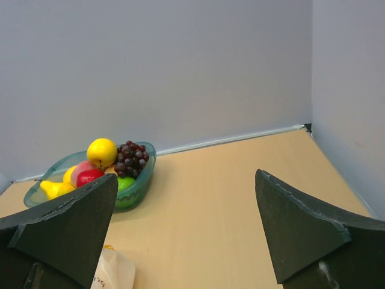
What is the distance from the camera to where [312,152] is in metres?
0.65

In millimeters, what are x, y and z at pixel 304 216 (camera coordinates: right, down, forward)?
(39, 25, 83)

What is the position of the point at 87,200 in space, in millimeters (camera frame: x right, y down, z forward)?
(-48, 25, 108)

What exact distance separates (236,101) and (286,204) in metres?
0.66

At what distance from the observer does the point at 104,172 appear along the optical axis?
665 millimetres

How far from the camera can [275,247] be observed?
0.11 metres

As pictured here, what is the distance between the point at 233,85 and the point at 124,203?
1.472 feet

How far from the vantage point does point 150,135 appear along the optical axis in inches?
31.88

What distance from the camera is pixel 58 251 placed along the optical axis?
84mm

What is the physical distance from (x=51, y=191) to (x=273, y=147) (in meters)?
0.66

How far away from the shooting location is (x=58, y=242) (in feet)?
0.28

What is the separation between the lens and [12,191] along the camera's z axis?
867 millimetres

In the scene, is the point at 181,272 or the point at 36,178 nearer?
the point at 181,272

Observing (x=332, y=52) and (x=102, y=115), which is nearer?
(x=332, y=52)

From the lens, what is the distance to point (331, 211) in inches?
3.29

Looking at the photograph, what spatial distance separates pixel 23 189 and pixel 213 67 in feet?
2.60
